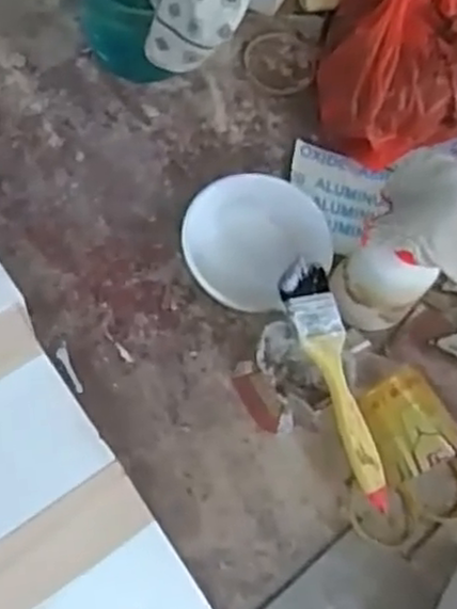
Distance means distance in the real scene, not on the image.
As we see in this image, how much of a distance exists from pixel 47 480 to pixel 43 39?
1.402 feet

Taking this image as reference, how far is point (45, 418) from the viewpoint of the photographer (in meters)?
0.450

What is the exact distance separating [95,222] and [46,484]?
0.839ft

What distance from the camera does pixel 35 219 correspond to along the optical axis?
616 millimetres

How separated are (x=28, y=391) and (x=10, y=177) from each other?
0.248 metres

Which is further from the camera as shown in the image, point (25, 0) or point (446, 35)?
point (25, 0)

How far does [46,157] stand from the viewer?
639mm

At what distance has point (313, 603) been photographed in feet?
1.809

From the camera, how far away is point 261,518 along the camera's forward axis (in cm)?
57.2

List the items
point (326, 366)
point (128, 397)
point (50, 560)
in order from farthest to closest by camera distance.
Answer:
point (128, 397) → point (326, 366) → point (50, 560)

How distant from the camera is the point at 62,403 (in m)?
0.454

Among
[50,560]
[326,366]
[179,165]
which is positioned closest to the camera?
[50,560]

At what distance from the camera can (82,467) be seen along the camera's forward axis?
1.463 feet

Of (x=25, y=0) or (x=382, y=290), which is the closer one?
(x=382, y=290)

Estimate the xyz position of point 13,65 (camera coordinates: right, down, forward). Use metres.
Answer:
(-0.197, -0.219, 0.666)

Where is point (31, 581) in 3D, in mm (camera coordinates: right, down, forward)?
(-108, 151, 419)

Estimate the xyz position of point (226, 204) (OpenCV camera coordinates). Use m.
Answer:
(-0.002, -0.081, 0.612)

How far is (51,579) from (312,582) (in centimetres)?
20.9

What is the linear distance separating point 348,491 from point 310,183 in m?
0.254

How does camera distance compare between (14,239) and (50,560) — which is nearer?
(50,560)

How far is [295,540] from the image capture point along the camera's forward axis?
568 millimetres

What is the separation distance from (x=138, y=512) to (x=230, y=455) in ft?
0.496

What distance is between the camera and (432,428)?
542 millimetres
